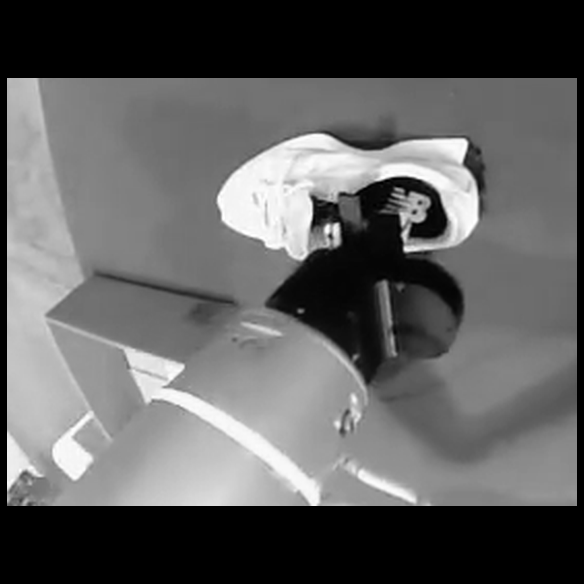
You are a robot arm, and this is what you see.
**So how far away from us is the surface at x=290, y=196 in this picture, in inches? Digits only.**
15.8

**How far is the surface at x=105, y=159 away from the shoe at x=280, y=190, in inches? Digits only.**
13.0

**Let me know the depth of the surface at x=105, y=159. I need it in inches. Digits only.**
23.1

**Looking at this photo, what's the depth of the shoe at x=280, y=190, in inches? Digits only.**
16.5

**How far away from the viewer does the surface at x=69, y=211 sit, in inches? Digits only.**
26.7

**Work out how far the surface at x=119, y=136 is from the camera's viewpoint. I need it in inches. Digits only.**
21.8

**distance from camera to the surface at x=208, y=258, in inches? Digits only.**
24.0

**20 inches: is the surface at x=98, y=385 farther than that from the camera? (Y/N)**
Y

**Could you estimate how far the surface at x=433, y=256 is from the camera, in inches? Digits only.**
19.2

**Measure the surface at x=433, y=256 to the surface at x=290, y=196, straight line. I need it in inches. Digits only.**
7.6

